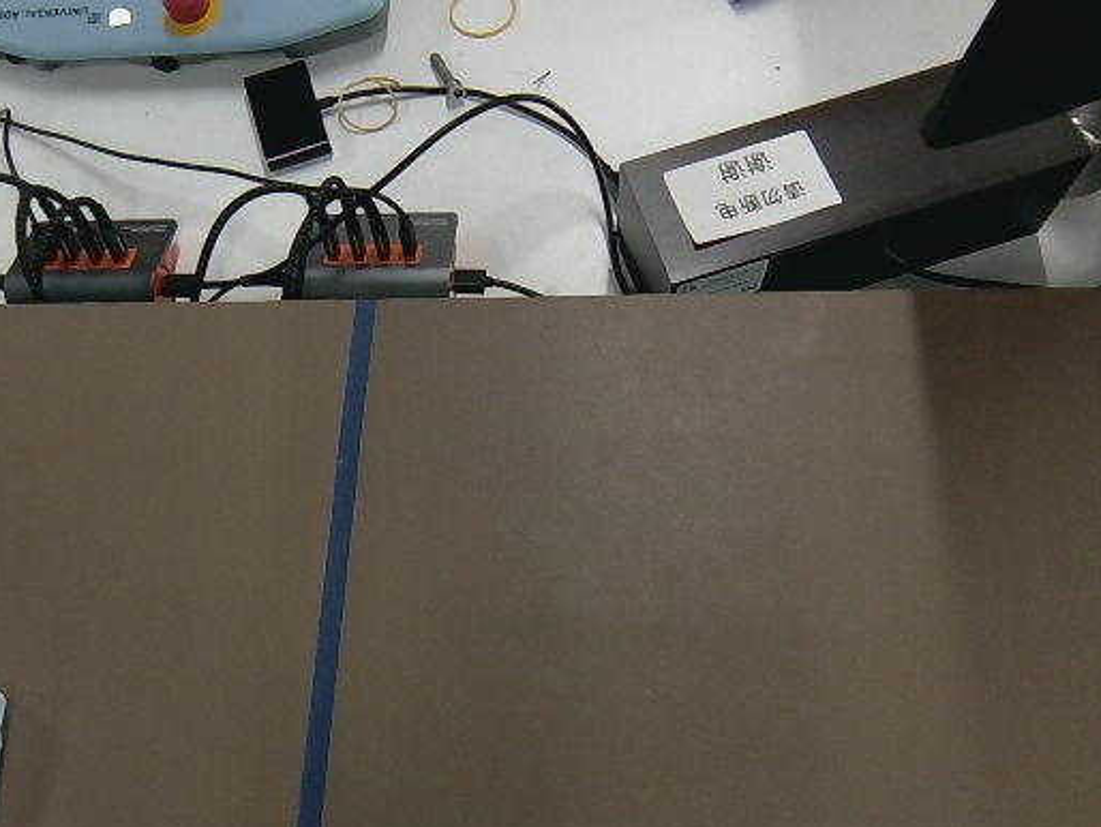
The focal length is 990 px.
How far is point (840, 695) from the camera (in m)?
0.395
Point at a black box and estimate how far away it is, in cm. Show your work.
Position in the image: (793, 191)
Edges: (628, 258), (1071, 124)
Size in the image = √((1071 - 628)² + (258 - 124)²) = 463 px
Physical size ≈ 23.4 cm
Depth = focal length × physical size / size in the image = 990 × 23.4 / 463 = 50.0 cm
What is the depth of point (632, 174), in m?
0.526
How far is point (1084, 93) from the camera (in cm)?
43.4
